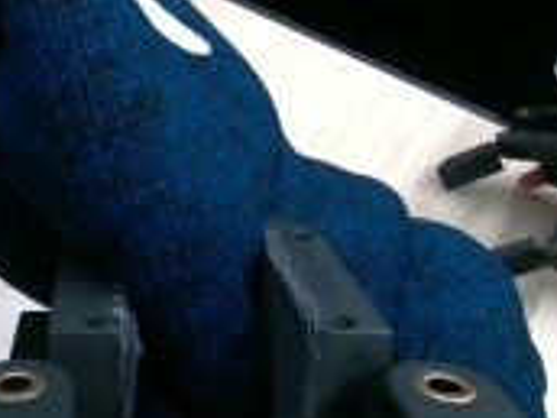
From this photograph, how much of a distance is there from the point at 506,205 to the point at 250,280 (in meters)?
0.475

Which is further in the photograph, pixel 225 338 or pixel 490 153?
pixel 490 153

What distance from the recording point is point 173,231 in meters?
0.089

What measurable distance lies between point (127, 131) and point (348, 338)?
0.117 ft

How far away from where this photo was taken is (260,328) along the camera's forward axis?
3.85 inches

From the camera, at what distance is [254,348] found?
0.317 feet

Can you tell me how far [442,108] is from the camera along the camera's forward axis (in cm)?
62.0

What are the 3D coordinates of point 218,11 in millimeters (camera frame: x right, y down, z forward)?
(-56, -179, 646)

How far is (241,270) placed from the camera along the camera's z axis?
0.096 metres

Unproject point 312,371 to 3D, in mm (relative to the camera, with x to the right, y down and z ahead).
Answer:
(3, 18, 80)

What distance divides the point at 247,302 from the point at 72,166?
3.0cm

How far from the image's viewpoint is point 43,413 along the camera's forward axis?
0.064 metres

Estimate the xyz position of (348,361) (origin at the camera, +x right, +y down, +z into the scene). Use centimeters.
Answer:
(0.7, 1.7, 8.0)

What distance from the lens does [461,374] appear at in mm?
79

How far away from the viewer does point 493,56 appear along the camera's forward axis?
1.237m

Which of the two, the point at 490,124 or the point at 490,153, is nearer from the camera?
the point at 490,153

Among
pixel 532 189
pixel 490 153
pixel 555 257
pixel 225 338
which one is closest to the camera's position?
pixel 225 338

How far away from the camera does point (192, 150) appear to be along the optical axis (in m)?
0.096

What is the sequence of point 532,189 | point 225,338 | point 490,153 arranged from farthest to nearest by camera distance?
point 532,189
point 490,153
point 225,338

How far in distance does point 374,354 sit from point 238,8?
24.09 inches

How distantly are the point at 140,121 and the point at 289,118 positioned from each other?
18.66 inches

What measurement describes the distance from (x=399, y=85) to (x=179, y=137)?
1.817 feet

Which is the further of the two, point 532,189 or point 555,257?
point 532,189
